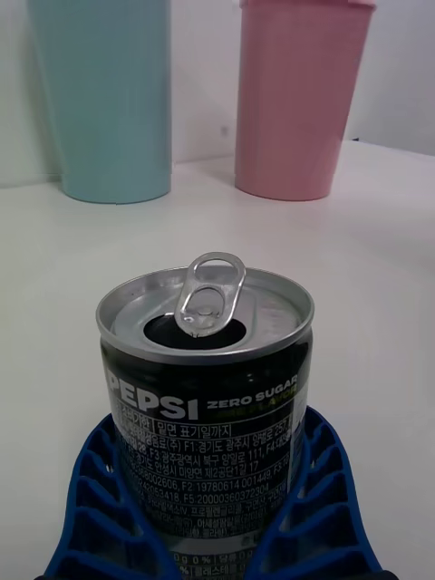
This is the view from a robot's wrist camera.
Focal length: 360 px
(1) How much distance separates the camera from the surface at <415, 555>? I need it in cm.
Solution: Approx. 13.7 cm
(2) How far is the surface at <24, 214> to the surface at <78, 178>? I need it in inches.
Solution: Approx. 3.2 in
